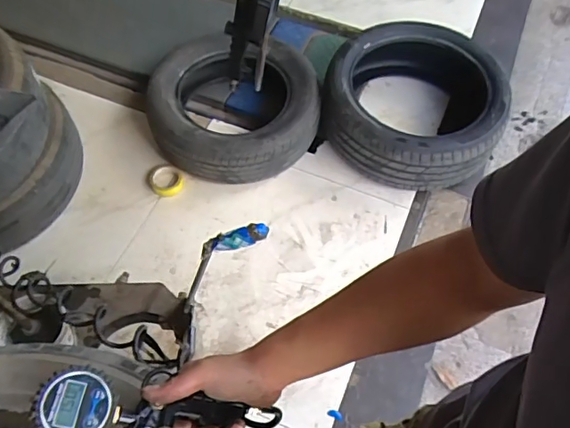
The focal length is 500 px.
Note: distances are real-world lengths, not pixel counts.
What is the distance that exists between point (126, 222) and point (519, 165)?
4.467 ft

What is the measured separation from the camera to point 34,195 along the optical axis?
1.400m

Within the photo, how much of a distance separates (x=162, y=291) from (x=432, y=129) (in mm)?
1160

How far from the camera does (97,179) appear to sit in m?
1.585

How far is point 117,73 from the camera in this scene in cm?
187.2

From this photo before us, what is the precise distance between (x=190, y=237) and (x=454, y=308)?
118.3 centimetres

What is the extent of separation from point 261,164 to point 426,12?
1.360 meters

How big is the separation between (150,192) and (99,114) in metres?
0.350

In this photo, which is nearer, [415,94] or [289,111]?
[289,111]

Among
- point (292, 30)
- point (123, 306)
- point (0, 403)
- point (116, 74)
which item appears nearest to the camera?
point (0, 403)

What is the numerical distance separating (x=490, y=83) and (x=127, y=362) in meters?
1.522

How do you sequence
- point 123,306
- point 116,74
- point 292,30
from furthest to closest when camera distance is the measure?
point 292,30, point 116,74, point 123,306

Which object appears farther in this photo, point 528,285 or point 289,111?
point 289,111

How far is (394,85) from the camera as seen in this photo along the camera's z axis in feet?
6.234

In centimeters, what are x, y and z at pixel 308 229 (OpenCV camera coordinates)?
(7.4, 4.9, 157.5)

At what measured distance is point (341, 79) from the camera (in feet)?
5.432

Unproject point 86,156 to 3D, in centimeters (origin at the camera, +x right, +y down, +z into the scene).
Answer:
(-64.0, -18.6, 161.5)

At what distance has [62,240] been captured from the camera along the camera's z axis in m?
1.481

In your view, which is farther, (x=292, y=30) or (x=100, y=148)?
(x=292, y=30)

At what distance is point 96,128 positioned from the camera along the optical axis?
65.54 inches

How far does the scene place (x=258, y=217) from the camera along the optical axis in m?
1.598

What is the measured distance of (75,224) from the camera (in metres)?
1.515

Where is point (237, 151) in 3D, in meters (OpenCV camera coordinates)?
(-0.145, -0.191, 1.524)
